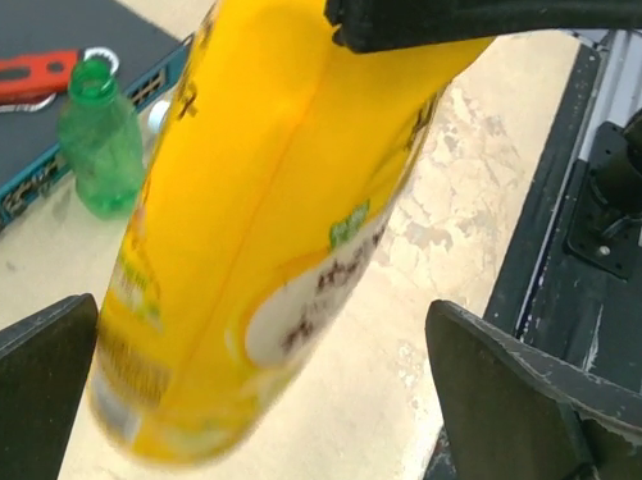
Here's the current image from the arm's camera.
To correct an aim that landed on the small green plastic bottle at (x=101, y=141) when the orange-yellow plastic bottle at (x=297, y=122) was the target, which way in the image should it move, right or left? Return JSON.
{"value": "right"}
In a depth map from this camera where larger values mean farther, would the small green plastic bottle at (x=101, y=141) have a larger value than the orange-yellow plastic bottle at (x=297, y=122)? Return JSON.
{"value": "yes"}
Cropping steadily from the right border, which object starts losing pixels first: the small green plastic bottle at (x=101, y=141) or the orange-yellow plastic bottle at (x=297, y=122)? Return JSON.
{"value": "the orange-yellow plastic bottle"}
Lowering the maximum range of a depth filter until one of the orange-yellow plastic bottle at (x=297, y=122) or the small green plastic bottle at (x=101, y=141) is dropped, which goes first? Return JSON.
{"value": "the small green plastic bottle"}
